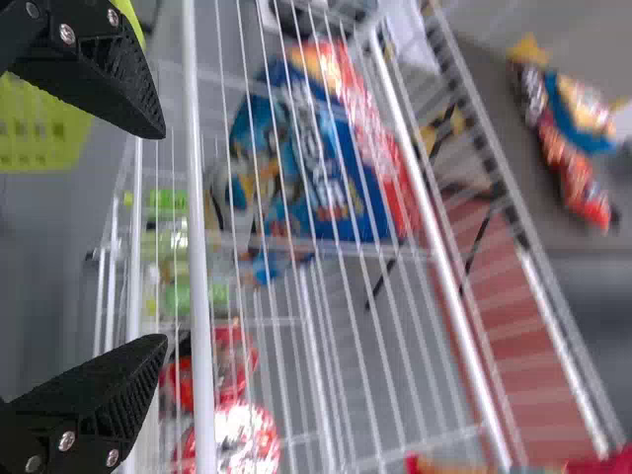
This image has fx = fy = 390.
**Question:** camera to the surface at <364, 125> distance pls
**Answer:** Approximately 459 mm.

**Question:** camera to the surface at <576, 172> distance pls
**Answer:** Approximately 1064 mm.

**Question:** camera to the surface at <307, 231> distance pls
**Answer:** Approximately 432 mm.

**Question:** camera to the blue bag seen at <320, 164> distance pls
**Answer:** Approximately 440 mm.

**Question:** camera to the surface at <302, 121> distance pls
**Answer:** Approximately 457 mm.

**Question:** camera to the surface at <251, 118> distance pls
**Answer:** Approximately 482 mm.

